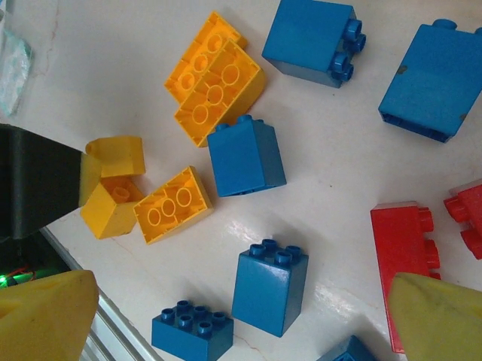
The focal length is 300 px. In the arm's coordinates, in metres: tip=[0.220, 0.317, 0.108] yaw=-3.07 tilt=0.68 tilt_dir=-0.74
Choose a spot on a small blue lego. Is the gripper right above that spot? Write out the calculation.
Small blue lego: pixel (194, 334)
Going straight down, the gripper lands at: (320, 238)
Offset right in the picture ≈ -0.072 m
Offset up in the picture ≈ -0.064 m
Picture right, in the arm's axes = (cos(yaw), sin(yaw)) = (cos(-3.07), sin(-3.07)) = (-0.997, -0.072)
Picture up, in the arm's axes = (-sin(yaw), cos(yaw)) = (0.072, -0.997)
Move = offset right · picture right + offset up · picture up = -0.072 · (-0.997, -0.072) + (-0.064) · (0.072, -0.997) = (0.067, 0.069) m
New position = tip + move = (0.220, 0.317) + (0.067, 0.069) = (0.287, 0.386) m
Length of the move = √(0.067² + 0.069²) = 0.096 m
Lined up (within 0.02 m)? 0.096 ≥ 0.02, so no
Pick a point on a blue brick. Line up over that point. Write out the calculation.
Blue brick: pixel (272, 271)
Going straight down, the gripper lands at: (320, 238)
Offset right in the picture ≈ -0.017 m
Offset up in the picture ≈ -0.014 m
Picture right, in the arm's axes = (cos(yaw), sin(yaw)) = (cos(-3.07), sin(-3.07)) = (-0.997, -0.072)
Picture up, in the arm's axes = (-sin(yaw), cos(yaw)) = (0.072, -0.997)
Move = offset right · picture right + offset up · picture up = -0.017 · (-0.997, -0.072) + (-0.014) · (0.072, -0.997) = (0.016, 0.015) m
New position = tip + move = (0.220, 0.317) + (0.016, 0.015) = (0.236, 0.332) m
Length of the move = √(0.016² + 0.015²) = 0.022 m
Lined up before the move (within 0.02 m)? 0.022 ≥ 0.02, so no
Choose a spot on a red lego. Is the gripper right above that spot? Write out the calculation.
Red lego: pixel (401, 225)
Going straight down, the gripper lands at: (320, 238)
Offset right in the picture ≈ 0.043 m
Offset up in the picture ≈ 0.015 m
Picture right, in the arm's axes = (cos(yaw), sin(yaw)) = (cos(-3.07), sin(-3.07)) = (-0.997, -0.072)
Picture up, in the arm's axes = (-sin(yaw), cos(yaw)) = (0.072, -0.997)
Move = offset right · picture right + offset up · picture up = 0.043 · (-0.997, -0.072) + 0.015 · (0.072, -0.997) = (-0.042, -0.018) m
New position = tip + move = (0.220, 0.317) + (-0.042, -0.018) = (0.178, 0.299) m
Length of the move = √((-0.042)² + (-0.018)²) = 0.046 m
Lined up (within 0.02 m)? 0.046 ≥ 0.02, so no
